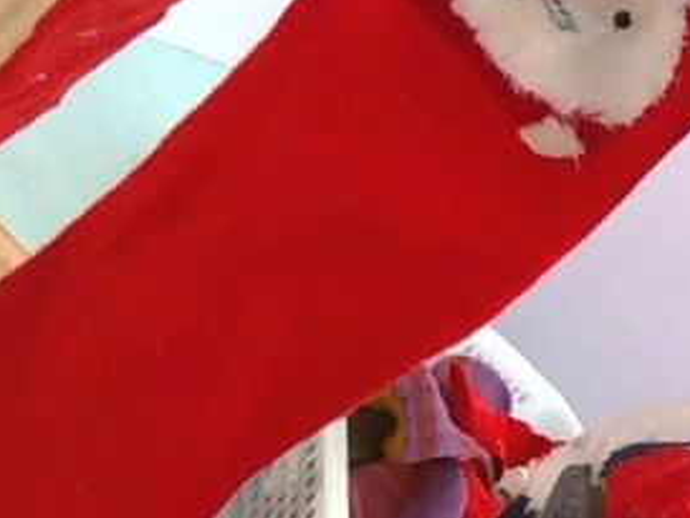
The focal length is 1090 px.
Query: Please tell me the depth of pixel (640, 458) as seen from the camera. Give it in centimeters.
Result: 12.3 centimeters
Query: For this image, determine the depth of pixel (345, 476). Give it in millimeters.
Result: 499 millimeters
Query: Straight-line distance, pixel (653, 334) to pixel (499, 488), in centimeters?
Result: 28.0 centimeters
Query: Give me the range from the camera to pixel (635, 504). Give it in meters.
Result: 0.116 meters
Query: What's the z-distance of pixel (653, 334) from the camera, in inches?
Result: 32.1 inches
